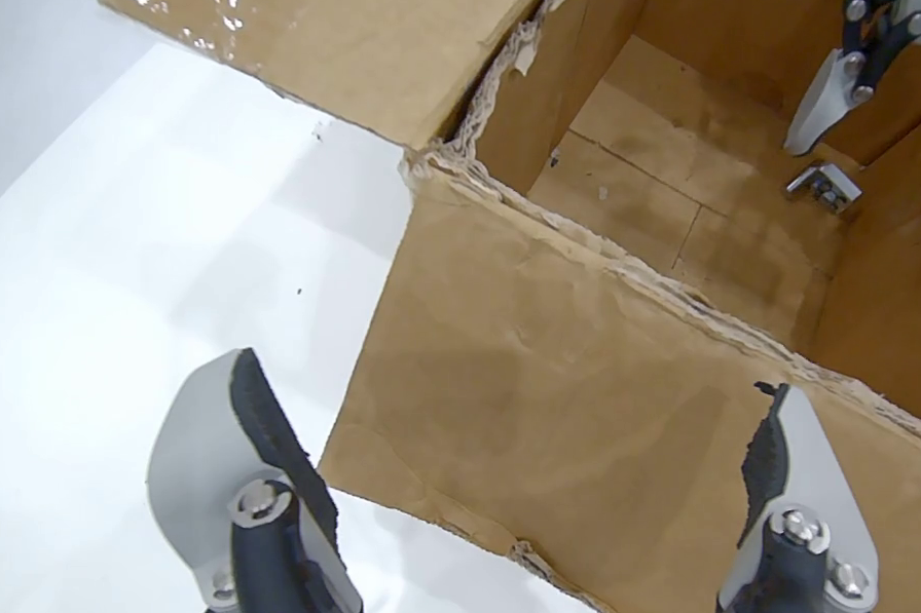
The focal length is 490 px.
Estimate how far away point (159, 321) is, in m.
0.274
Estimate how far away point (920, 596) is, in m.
0.161
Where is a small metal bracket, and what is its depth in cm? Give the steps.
Position in the image: (823, 181)
Edge pixels: (802, 172), (843, 211)
Apparent span = √((843 − 802)² + (211 − 172)²) = 57 px
Actual span ≈ 4.2 cm
Depth = focal length × actual span ÷ apparent span = 490 × 4.2 ÷ 57 = 36.1 cm
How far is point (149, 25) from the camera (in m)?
0.138
